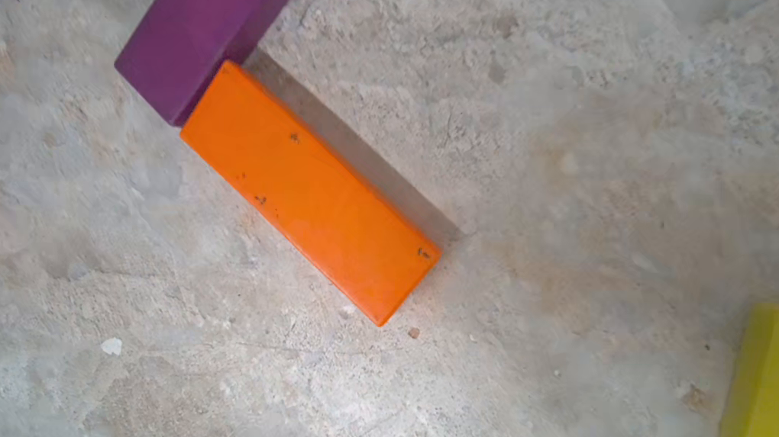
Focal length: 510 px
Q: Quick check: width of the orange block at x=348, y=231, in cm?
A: 3.0cm.
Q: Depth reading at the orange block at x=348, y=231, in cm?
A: 16.2cm.
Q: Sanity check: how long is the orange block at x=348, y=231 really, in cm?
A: 9.1cm.
